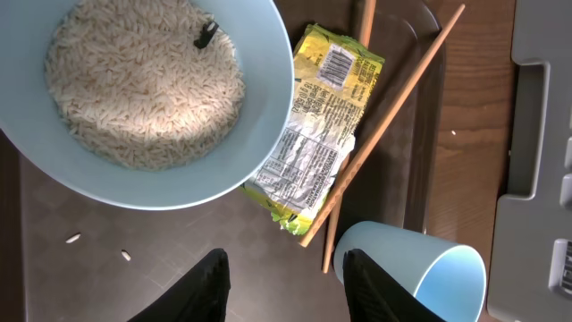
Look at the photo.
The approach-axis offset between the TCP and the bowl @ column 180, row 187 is 5 cm.
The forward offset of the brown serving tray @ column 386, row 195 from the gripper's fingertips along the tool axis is 15 cm.
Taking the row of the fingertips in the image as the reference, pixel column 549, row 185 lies above it.
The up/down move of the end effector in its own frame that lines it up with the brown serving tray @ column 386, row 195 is 7 cm down.
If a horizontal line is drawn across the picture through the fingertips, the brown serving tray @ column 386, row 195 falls above it.
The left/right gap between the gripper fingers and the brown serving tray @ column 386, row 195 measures 9 cm right.
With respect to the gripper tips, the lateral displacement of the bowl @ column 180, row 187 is 5 cm left.
